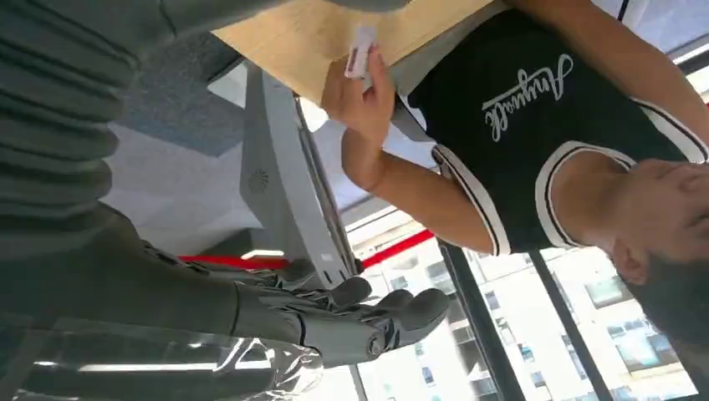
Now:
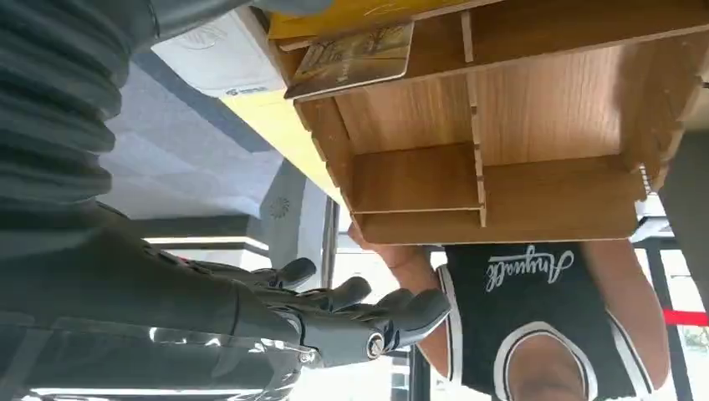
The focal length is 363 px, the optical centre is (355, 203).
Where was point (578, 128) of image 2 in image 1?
out of view
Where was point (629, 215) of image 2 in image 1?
out of view
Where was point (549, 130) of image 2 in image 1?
out of view
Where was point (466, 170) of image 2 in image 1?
out of view
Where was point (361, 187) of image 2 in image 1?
out of view
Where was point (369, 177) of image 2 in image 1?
out of view
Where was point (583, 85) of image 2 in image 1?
out of view
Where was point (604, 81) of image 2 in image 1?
out of view
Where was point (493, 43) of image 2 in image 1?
out of view
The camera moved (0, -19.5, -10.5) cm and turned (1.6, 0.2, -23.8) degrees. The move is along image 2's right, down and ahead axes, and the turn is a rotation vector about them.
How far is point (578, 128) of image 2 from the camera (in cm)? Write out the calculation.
In image 1: out of view, so can't triangulate
Depth by eye: about 24.7 cm
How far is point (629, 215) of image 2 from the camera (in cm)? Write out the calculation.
In image 1: out of view, so can't triangulate
Depth by eye: about 24.1 cm
